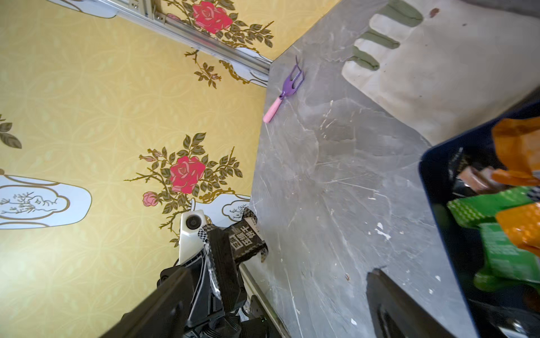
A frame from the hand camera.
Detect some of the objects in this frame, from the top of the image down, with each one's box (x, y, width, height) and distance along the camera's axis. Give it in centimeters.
- beige cloth: [342, 0, 198, 144]; 22.7 cm
- purple hand fork: [263, 58, 42, 65]; 55.0 cm
- dark blue plastic bin: [419, 101, 121, 237]; 18.5 cm
- green snack packet: [447, 186, 85, 42]; 18.0 cm

